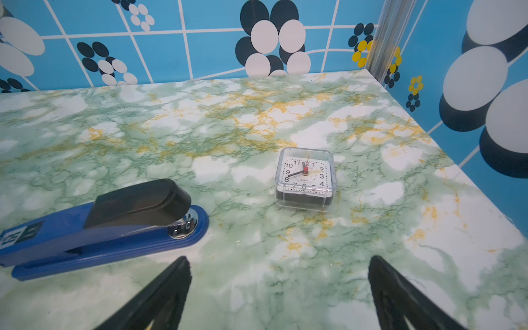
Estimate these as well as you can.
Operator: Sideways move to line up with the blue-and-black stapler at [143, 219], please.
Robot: I'd say 94mm to the left.
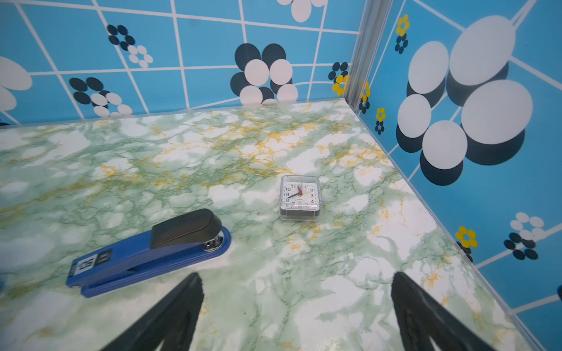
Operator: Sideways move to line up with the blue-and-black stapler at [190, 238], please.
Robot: I'd say 105mm to the left.
